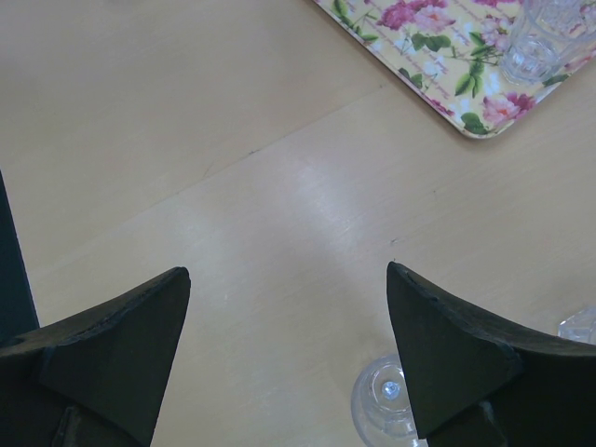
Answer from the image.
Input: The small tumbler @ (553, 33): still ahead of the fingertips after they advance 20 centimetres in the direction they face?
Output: yes
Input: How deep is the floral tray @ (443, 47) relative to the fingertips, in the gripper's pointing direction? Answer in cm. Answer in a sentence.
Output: Along the gripper's pointing direction, the floral tray @ (443, 47) lies ahead of the fingertips by 27.5 centimetres.
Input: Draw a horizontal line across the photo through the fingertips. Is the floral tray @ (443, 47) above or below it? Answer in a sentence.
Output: In the photo, the floral tray @ (443, 47) is above the fingertips.
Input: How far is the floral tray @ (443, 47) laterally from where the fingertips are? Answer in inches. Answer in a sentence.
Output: Lining my fingers up with the floral tray @ (443, 47) takes a sideways move of 5.7 inches to the right.
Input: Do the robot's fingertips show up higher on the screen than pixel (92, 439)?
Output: Yes.
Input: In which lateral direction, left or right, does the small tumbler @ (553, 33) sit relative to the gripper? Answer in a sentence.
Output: To reach the small tumbler @ (553, 33), the hand has to go right.
